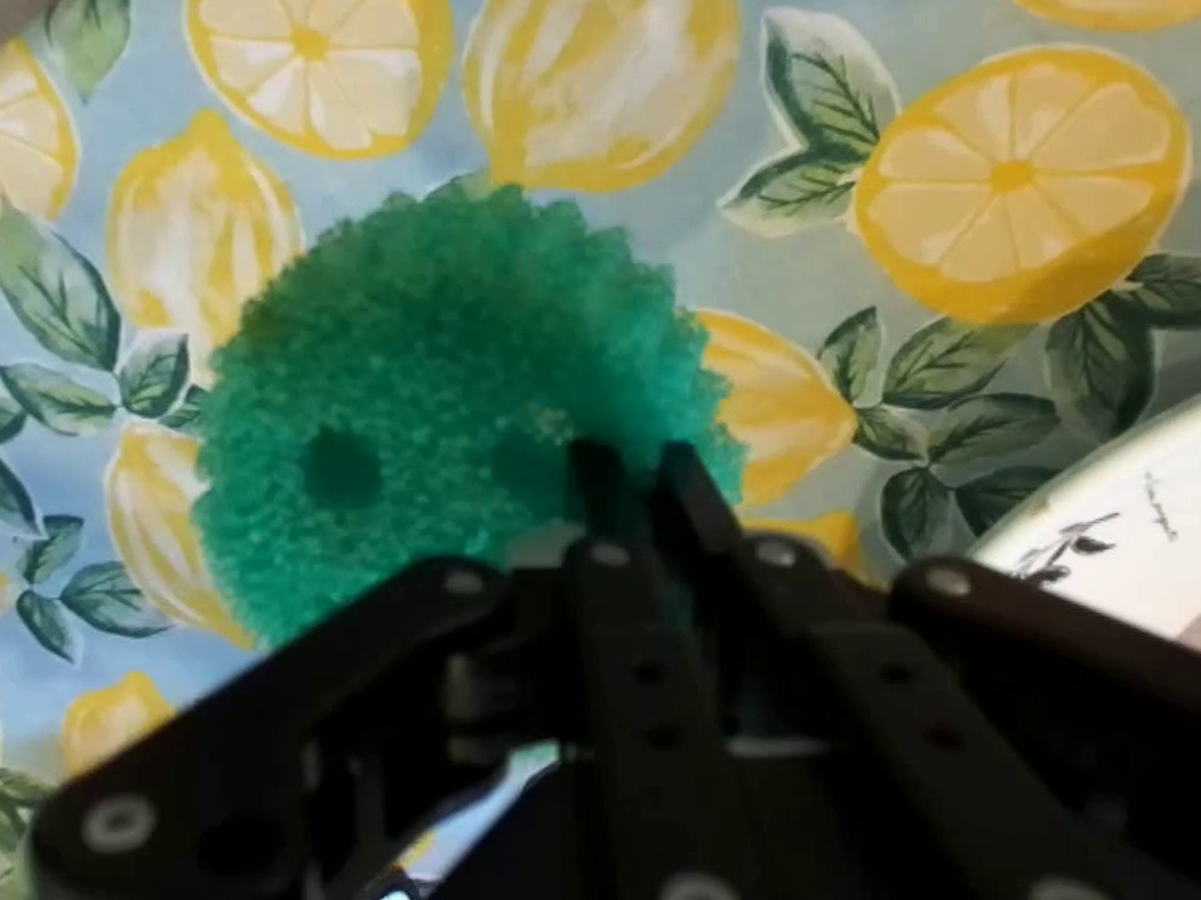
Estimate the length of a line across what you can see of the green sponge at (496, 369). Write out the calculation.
Physical size ≈ 8.6 cm
Edge pixels: (199, 464), (686, 310)
Apparent size = √((686 − 199)² + (464 − 310)²) = 511 px
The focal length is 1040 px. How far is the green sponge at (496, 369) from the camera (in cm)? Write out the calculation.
Distance from the camera = focal length × physical size / apparent size = 1040 × 8.6 / 511 = 17.5 cm
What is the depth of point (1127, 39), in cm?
26.9
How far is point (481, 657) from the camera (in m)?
0.117
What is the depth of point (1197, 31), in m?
0.265
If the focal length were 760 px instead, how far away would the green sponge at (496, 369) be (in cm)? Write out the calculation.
Distance from the camera = focal length × physical size / apparent size = 760 × 8.6 / 511 = 12.8 cm
